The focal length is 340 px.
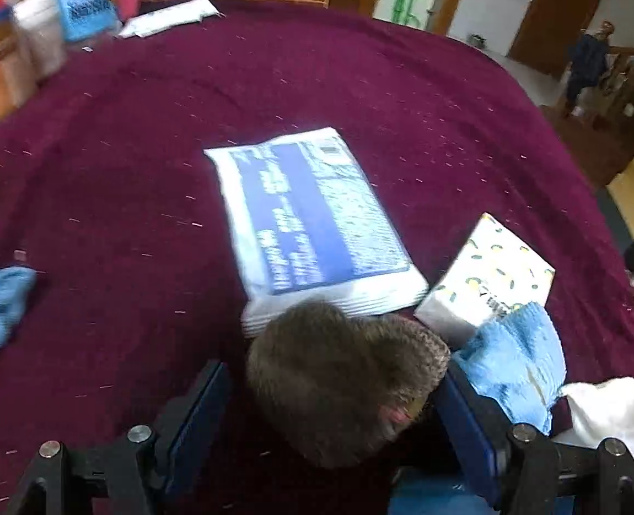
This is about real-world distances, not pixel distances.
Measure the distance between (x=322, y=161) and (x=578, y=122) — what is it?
3210 mm

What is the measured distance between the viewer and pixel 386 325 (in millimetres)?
104

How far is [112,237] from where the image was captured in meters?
0.159

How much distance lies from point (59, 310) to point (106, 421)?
61 mm

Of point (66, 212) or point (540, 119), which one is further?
point (540, 119)

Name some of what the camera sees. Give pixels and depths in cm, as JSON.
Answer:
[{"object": "brown hat", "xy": [345, 377], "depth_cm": 9.5}]

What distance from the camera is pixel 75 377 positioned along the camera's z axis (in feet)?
0.374

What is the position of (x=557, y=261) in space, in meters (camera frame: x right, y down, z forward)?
(0.167, 0.001, 0.195)

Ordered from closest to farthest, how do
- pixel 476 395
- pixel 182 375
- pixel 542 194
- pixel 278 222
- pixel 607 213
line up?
pixel 476 395 → pixel 182 375 → pixel 278 222 → pixel 542 194 → pixel 607 213

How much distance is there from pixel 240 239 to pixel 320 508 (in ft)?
0.388

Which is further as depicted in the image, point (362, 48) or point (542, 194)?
point (362, 48)

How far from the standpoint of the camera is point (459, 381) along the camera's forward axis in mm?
90

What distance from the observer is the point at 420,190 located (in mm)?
215

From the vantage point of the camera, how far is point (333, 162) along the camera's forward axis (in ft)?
0.617

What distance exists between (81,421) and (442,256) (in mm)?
199

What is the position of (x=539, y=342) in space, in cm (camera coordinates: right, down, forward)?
(7.6, 2.9, 9.6)

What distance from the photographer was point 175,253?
0.159 metres

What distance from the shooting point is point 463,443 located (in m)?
0.075
